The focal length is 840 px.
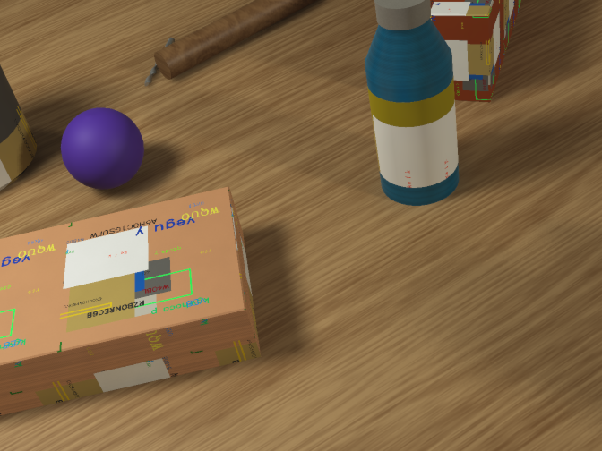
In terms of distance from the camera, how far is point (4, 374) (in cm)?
43.9

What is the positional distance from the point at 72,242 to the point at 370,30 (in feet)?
1.071

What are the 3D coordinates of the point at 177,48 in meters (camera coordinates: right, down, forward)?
(-0.100, -0.143, 0.681)

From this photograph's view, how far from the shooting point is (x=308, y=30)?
715 millimetres

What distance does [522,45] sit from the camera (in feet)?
2.109

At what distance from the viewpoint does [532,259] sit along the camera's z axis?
0.481 metres

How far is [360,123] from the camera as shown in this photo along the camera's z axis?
0.604 metres

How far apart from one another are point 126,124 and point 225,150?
75 millimetres

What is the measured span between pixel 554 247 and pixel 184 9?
17.59 inches

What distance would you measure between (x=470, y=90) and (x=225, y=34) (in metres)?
0.218

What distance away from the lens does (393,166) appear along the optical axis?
51.5 cm

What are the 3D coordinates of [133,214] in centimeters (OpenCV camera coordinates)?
(-10.1, -0.7, 50.6)

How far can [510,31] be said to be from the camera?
648 mm

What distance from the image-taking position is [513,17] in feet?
2.159

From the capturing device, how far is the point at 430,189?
0.521 m

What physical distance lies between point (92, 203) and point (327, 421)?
0.257 m

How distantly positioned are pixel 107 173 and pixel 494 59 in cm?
28.0

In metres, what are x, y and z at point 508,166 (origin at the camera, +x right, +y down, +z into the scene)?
(0.133, -0.038, 0.543)
